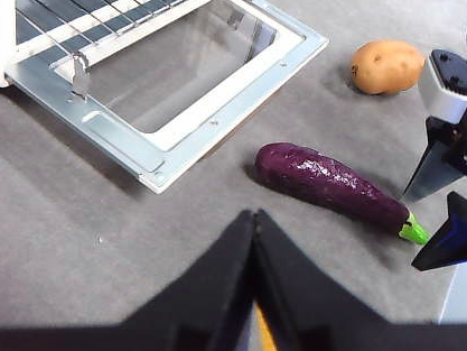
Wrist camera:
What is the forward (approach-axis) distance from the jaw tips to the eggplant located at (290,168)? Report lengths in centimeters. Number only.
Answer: 29.5
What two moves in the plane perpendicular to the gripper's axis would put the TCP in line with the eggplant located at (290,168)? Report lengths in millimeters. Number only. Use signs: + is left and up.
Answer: -32, -120
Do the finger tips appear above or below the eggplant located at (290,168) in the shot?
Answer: below
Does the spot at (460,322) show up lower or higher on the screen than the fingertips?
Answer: lower
